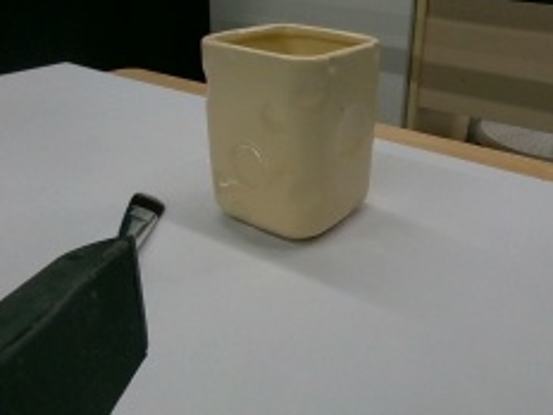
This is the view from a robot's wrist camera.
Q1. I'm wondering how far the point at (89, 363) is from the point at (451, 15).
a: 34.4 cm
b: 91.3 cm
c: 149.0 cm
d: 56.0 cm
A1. c

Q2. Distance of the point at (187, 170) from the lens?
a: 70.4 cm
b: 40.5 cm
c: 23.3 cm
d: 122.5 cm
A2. b

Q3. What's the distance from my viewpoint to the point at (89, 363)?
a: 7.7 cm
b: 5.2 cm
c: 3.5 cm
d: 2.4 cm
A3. a

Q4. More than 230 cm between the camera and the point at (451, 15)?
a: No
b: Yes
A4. a

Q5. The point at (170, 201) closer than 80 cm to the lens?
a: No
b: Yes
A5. b

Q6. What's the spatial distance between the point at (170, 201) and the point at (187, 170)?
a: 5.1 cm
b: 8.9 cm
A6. a

